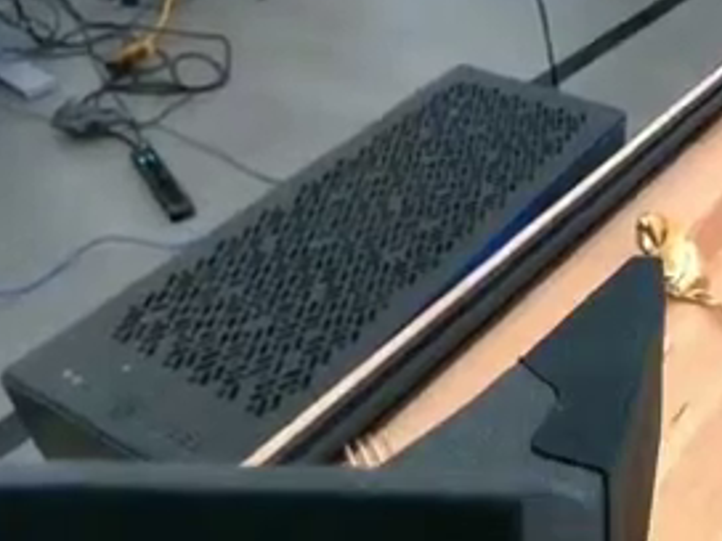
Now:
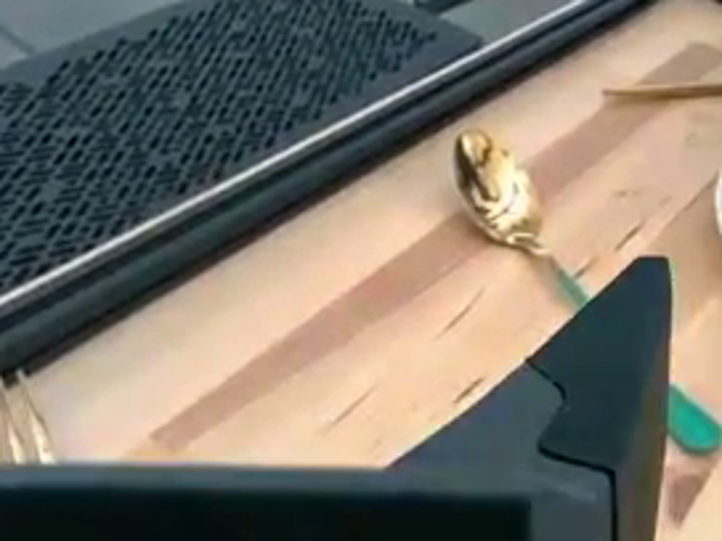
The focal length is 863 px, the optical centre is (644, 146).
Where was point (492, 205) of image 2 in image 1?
[673, 273]
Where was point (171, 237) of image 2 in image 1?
[446, 324]
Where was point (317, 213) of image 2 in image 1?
[540, 292]
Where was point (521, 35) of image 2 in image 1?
[666, 122]
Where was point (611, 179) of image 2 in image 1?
out of view
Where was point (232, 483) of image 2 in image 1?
on the gripper
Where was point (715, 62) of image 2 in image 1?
out of view
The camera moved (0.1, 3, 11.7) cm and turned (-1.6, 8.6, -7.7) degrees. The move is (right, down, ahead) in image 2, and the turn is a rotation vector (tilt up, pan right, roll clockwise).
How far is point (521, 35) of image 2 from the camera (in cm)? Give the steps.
In image 1: (666, 122)
Lens distortion: small
With the camera's turn undone = (666, 122) rotated by (1.6, -8.6, 7.7) degrees = (541, 92)
Parallax in y = 92 - 35 = 57 px
Pixels from centre = 92 - 146 = -54 px
Depth = (focal length * move down - pixels from centre * move ahead) / parallax = (863 * 3 - (-54) * 11.7) / 57 = (2589 - (-631.8)) / 57 = 3220.8 / 57 = 56.5 cm
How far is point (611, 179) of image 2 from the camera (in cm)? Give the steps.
In image 1: out of view, so can't triangulate
Depth ≈ 49.5 cm
